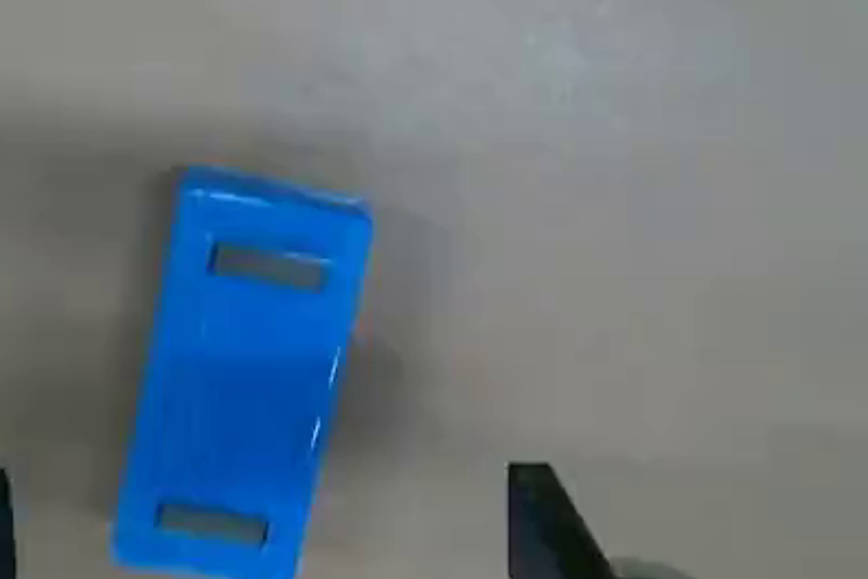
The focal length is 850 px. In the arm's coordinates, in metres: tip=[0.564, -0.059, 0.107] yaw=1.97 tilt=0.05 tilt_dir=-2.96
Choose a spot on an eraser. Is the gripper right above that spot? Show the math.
Eraser: at (244, 380)
Spot straight below the gripper: (280, 365)
Gap right in the image ≈ -0.010 m
Gap up in the image ≈ -0.005 m
Image right, in the arm's axes = (cos(yaw), sin(yaw)) = (cos(1.97), sin(1.97)) = (-0.389, 0.921)
Image up, in the arm's axes = (-sin(yaw), cos(yaw)) = (-0.921, -0.389)
Move = gap right × image right + gap up × image up = -0.010 × (-0.389, 0.921) + (-0.005) × (-0.921, -0.389) = (0.008, -0.007) m
Goal = tip + move = (0.564, -0.059) + (0.008, -0.007) = (0.572, -0.066) m
Length of the move = √(0.008² + (-0.007)²) = 0.011 m
Lined up (within 0.02 m)? 0.011 < 0.02, so yes
